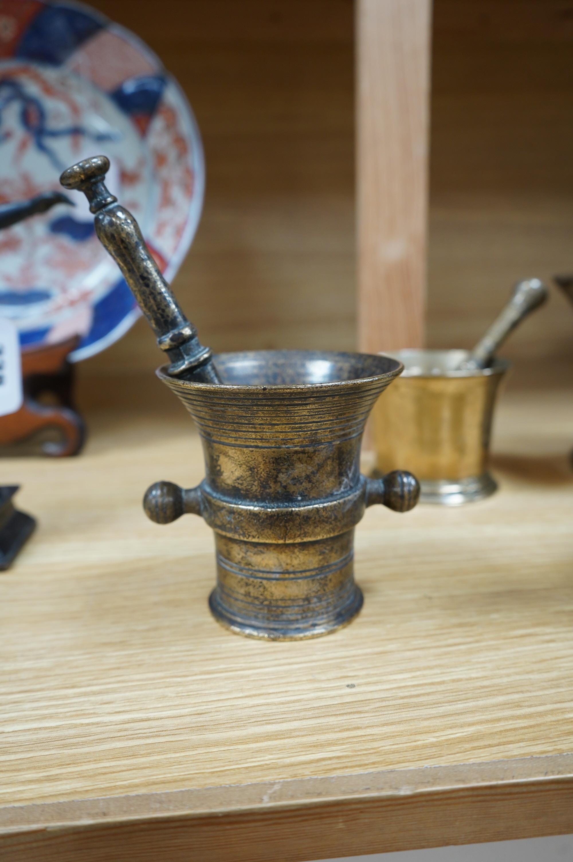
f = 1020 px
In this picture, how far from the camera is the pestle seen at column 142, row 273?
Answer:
50.6 centimetres, roughly.
